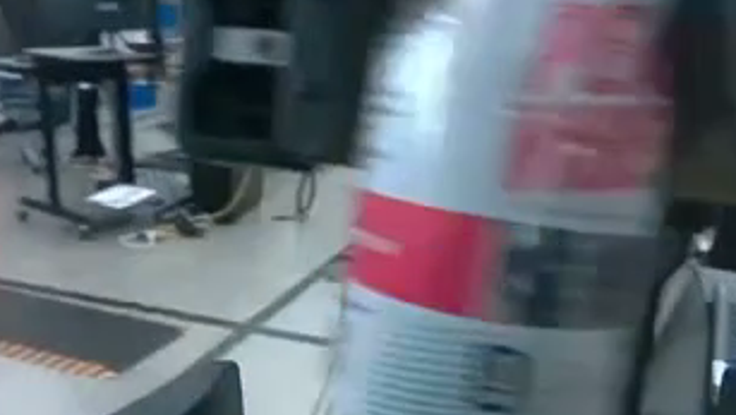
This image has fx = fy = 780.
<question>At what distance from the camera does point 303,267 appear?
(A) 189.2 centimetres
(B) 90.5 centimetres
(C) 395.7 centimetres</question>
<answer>C</answer>
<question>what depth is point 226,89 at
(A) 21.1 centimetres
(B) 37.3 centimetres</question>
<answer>A</answer>
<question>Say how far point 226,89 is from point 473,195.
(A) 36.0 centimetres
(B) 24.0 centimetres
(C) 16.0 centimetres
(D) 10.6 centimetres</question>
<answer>D</answer>
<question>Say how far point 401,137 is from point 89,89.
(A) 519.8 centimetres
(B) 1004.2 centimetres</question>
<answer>A</answer>
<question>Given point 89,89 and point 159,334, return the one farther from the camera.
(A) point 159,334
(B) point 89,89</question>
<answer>B</answer>
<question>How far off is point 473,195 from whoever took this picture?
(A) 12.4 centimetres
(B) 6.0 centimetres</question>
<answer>A</answer>
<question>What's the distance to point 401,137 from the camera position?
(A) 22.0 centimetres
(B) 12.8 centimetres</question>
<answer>B</answer>
